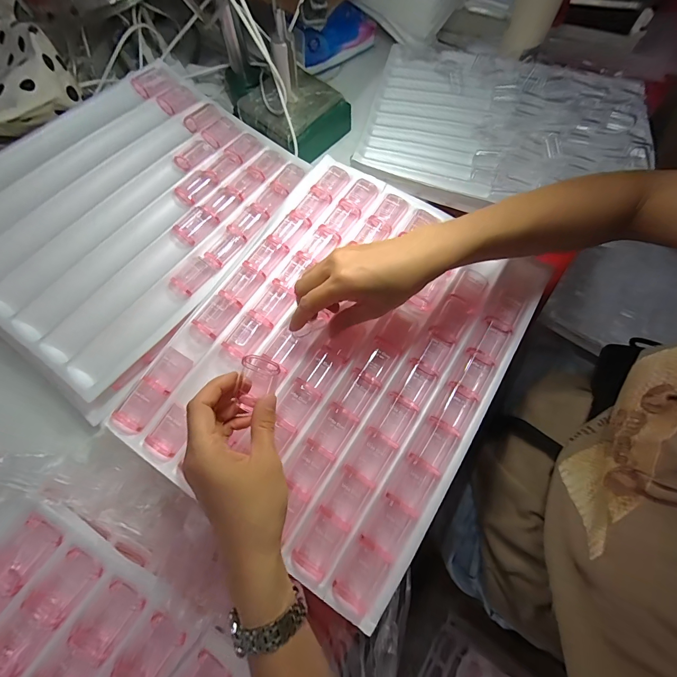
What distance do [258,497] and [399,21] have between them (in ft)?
2.30

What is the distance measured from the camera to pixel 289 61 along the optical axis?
453 mm

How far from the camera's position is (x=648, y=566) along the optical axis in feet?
0.63

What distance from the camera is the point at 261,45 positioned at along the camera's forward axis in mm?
395

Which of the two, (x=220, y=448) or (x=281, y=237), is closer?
(x=220, y=448)

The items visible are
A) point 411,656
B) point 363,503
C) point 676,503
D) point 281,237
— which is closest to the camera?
point 676,503

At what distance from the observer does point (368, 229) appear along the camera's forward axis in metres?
0.39

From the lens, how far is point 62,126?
477mm

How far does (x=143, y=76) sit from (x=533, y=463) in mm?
710

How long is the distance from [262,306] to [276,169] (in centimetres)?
23.2

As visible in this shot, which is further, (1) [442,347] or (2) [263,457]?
(1) [442,347]

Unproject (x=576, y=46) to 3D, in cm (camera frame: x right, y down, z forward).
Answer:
(39.7, -48.8, 57.8)

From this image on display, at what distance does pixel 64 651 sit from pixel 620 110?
2.741ft

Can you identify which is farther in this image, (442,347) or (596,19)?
(596,19)

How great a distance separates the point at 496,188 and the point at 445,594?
0.66 metres

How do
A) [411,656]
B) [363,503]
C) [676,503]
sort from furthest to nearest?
[411,656] → [363,503] → [676,503]

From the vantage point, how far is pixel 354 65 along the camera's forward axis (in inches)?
24.05

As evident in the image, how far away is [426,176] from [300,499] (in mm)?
418

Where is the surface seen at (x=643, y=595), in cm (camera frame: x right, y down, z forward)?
(16.6, 14.0, 18.9)

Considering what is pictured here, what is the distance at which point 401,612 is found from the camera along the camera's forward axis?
1.071 ft

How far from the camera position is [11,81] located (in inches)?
16.65

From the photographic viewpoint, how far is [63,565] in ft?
0.87

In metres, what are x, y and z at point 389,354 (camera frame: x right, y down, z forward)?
(0.051, 0.016, 0.350)
